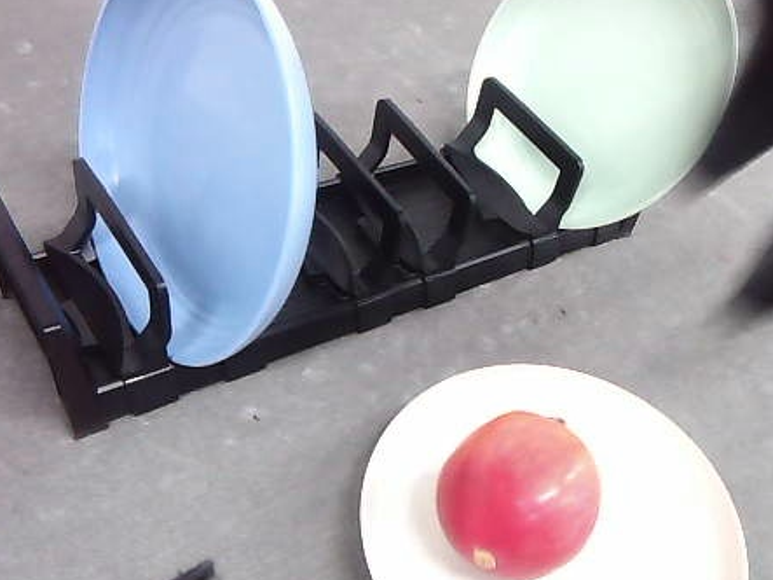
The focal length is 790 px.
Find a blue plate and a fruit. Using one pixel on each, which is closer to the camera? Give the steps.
Blue plate: at (198, 137), depth ≈ 41.8 cm
Fruit: at (520, 483), depth ≈ 36.3 cm
Depths: 36.3 < 41.8
Closer: fruit
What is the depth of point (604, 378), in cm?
51.2
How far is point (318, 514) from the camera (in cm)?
40.7
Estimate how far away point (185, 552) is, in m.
0.38
